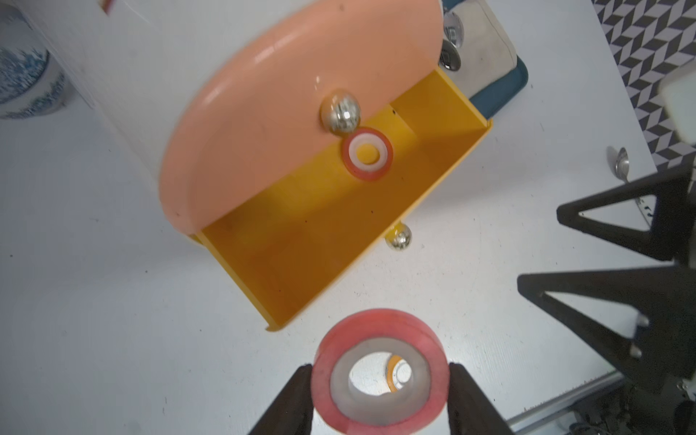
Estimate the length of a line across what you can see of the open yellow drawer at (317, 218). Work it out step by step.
Actual span ≈ 22.8 cm
Edges: (236, 283), (467, 99)
Span in the image = √((467 − 236)² + (283 − 99)²) = 295 px
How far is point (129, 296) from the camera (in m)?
0.28
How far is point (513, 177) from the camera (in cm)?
41.0
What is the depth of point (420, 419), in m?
0.09
